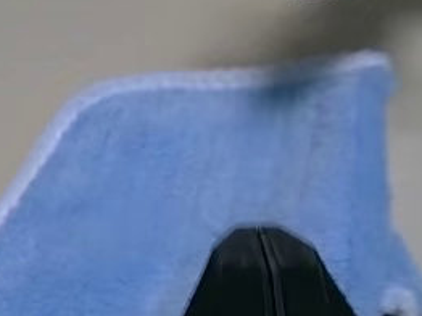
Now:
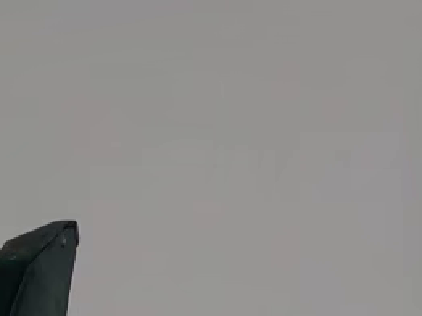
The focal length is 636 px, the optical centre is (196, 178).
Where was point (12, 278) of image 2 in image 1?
on the gripper
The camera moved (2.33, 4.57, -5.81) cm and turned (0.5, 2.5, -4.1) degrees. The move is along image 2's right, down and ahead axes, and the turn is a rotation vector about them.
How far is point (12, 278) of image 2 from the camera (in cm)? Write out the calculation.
Match in image 1: it moves with the camera, so can't triangulate
Estimated depth ≈ 9.1 cm
